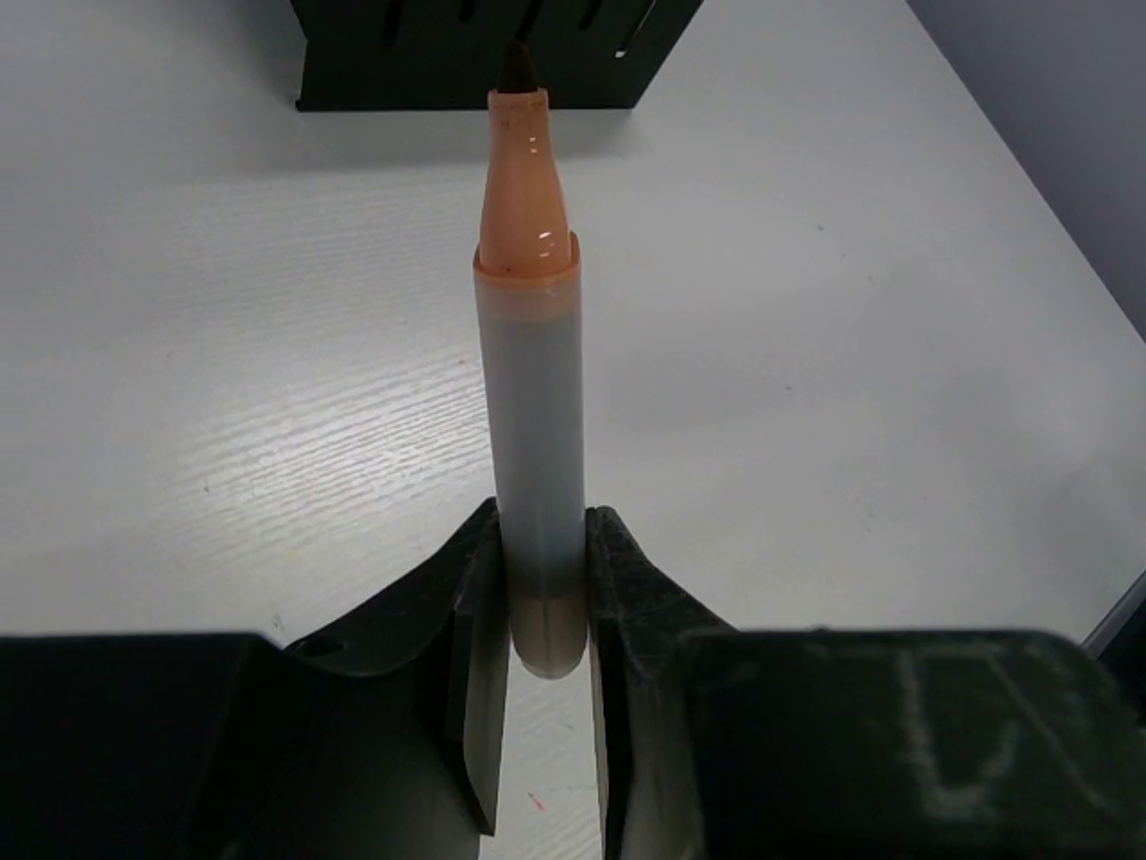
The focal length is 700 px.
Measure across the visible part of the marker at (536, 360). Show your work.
Physical span ≈ 1.4 cm
Endpoints: (482, 362), (580, 360)
Span in the image = √((580 - 482)² + (362 - 360)²) = 98 px
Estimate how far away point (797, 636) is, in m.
0.035
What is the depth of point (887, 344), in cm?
41.1
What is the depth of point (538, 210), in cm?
8.8
